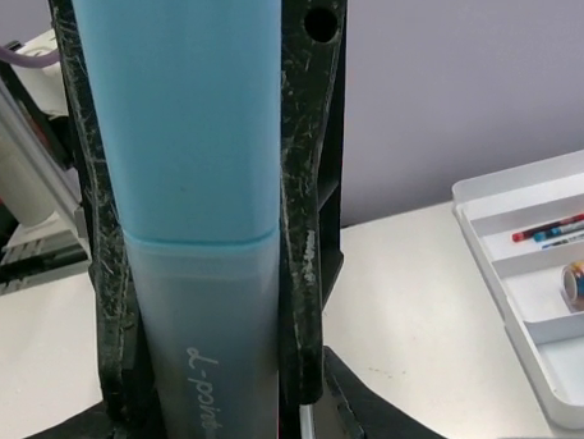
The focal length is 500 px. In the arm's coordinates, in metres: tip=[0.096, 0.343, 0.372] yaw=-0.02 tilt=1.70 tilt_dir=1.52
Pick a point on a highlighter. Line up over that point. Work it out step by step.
Highlighter: pixel (183, 62)
Where the gripper would land: below the image
Offset right in the image: about 0.024 m
Offset up in the image: about -0.038 m (as if seen from straight overhead; perspective puts the point's pixel above the landing spot)
Image right, in the arm's axes = (cos(yaw), sin(yaw)) = (cos(-0.02), sin(-0.02)) = (1.000, -0.020)
Image up, in the arm's axes = (-sin(yaw), cos(yaw)) = (0.020, 1.000)
Move = offset right * image right + offset up * image up = 0.024 * (1.000, -0.020) + (-0.038) * (0.020, 1.000) = (0.023, -0.038) m
New position = tip + move = (0.096, 0.343) + (0.023, -0.038) = (0.119, 0.305) m
Length of the move = sqrt(0.023^2 + (-0.038)^2) = 0.044 m
Lined up already (within 0.02 m)? 0.044 >= 0.02, so no
